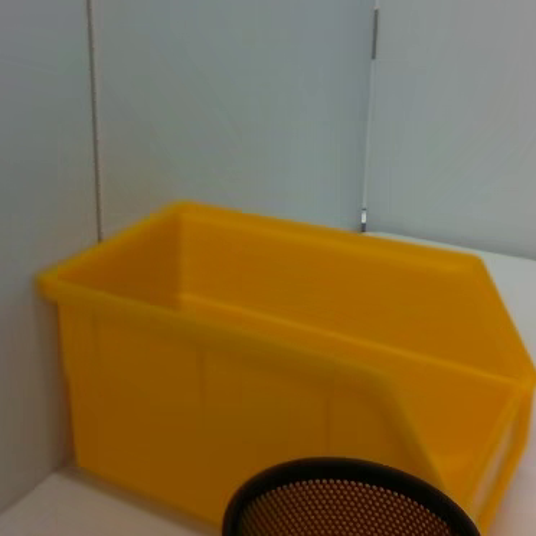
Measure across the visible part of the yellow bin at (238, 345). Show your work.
True size ≈ 23.8 cm
Edge pixels: (62, 337), (528, 422)
Size in pixels = √((528 − 62)² + (422 − 337)²) = 474 px
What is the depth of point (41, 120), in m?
0.431
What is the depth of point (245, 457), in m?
0.406
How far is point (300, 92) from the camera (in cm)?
67.7
